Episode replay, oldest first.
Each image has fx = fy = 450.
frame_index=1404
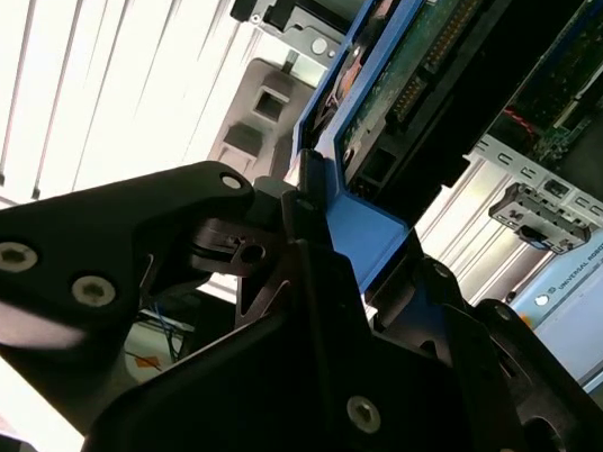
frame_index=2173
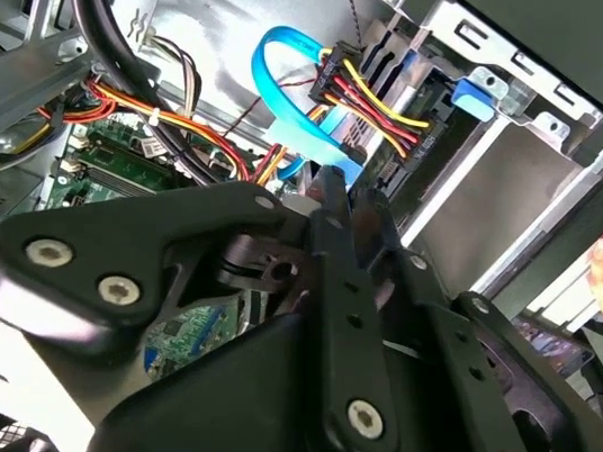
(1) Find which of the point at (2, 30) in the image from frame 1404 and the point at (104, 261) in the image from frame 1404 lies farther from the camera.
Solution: The point at (2, 30) in the image from frame 1404
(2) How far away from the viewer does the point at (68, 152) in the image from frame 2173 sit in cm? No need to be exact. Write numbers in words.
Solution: Thirty-two centimetres
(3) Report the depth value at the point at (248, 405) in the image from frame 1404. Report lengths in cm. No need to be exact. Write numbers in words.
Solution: Seven centimetres
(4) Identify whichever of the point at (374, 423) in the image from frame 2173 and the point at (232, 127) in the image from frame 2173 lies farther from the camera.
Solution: The point at (232, 127) in the image from frame 2173
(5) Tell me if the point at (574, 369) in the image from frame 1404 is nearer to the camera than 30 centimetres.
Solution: No
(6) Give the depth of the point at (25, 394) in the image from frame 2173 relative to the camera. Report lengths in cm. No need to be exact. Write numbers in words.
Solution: Seven centimetres
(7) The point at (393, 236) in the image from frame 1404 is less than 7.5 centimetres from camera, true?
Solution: No
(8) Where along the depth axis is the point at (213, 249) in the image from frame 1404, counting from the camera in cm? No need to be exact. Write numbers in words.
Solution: Eleven centimetres
